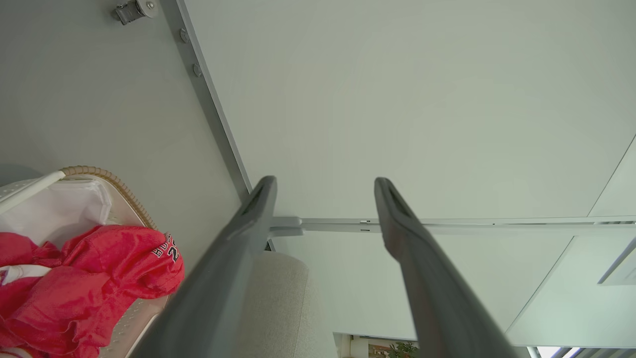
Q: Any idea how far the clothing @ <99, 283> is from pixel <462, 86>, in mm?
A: Estimated: 789 mm.
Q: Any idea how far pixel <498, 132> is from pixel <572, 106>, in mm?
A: Estimated: 170 mm.
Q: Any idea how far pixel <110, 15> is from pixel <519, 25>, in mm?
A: Estimated: 843 mm.
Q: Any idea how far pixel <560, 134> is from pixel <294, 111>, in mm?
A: Estimated: 714 mm.
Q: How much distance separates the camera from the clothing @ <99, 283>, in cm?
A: Close to 31.1 cm.
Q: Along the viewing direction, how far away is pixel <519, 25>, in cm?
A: Maybe 49.1 cm.
